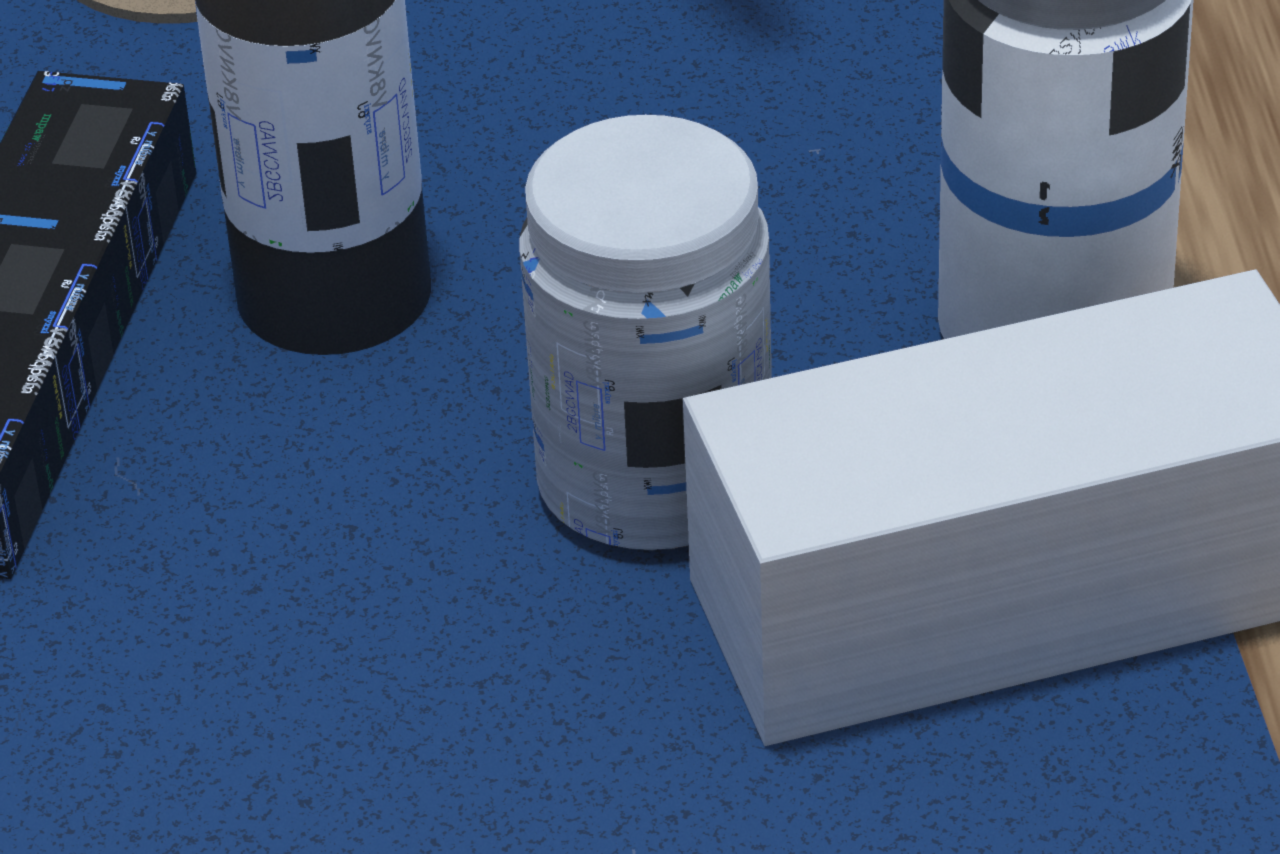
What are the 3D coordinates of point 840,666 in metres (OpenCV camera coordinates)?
(0.053, 0.064, 1.037)

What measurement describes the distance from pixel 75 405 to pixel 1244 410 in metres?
0.346

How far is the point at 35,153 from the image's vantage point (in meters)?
1.198

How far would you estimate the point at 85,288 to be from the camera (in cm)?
114.9

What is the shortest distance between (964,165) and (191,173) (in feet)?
0.886

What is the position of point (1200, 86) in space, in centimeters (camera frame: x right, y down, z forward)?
(18.2, -11.0, 126.4)

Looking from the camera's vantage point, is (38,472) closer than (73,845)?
No

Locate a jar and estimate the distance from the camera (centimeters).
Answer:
(637, 314), 104.4 centimeters

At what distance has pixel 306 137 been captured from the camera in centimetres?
112.4

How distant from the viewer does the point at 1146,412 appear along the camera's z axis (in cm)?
104.1

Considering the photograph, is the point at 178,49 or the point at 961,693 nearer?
the point at 961,693

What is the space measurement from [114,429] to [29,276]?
0.169ft

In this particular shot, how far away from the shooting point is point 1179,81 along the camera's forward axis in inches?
42.94

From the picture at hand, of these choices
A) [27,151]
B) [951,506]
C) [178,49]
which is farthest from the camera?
[178,49]

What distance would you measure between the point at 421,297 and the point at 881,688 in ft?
0.727

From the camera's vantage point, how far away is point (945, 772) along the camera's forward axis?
1.040 metres

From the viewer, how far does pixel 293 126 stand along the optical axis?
1.121m

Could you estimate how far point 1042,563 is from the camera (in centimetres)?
103.5
